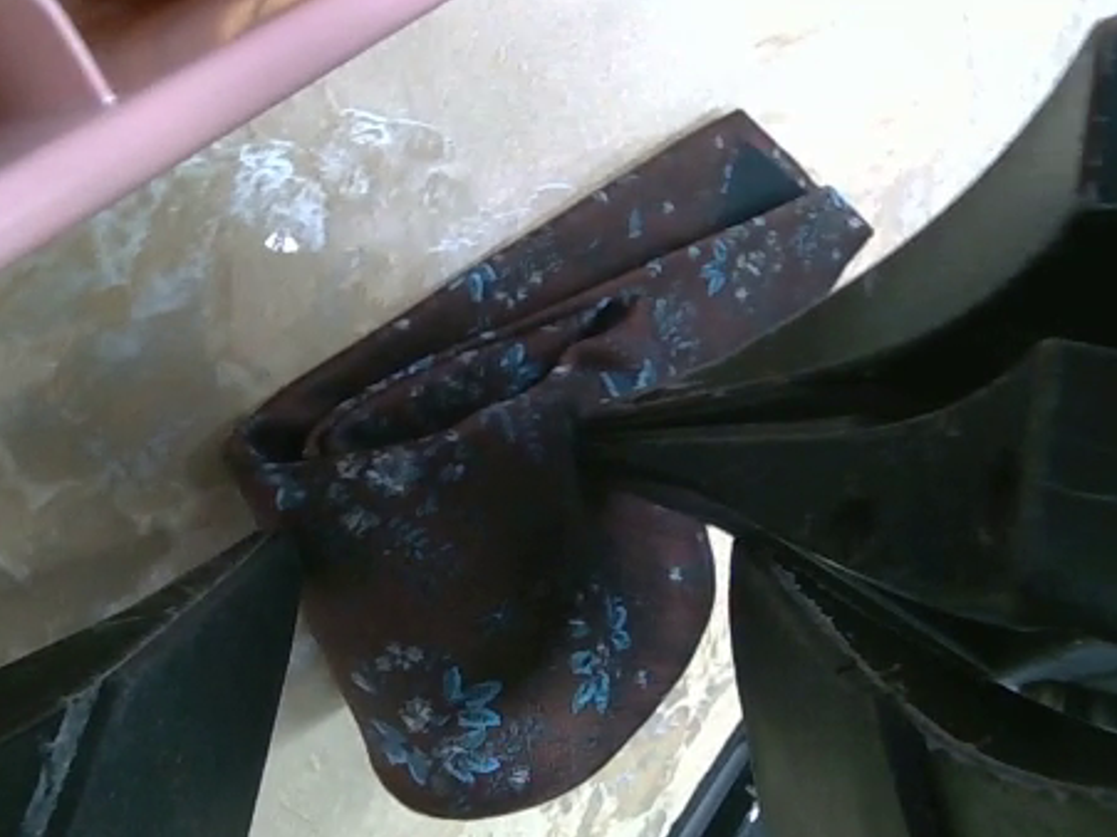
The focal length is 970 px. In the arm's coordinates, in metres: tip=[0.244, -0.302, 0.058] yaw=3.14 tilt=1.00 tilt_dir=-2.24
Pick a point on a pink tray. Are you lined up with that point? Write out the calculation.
Pink tray: at (78, 107)
Spot straight below the gripper: (491, 548)
Error right in the image ≈ -0.066 m
Error up in the image ≈ 0.057 m
Image right, in the arm's axes = (cos(yaw), sin(yaw)) = (cos(3.14), sin(3.14)) = (-1.000, 0.002)
Image up, in the arm's axes = (-sin(yaw), cos(yaw)) = (-0.002, -1.000)
Move = error right * image right + error up * image up = -0.066 * (-1.000, 0.002) + 0.057 * (-0.002, -1.000) = (0.066, -0.057) m
Goal = tip + move = (0.244, -0.302) + (0.066, -0.057) = (0.310, -0.359) m
Length of the move = sqrt(0.066^2 + (-0.057)^2) = 0.087 m
Lined up (within 0.02 m)? 0.087 >= 0.02, so no
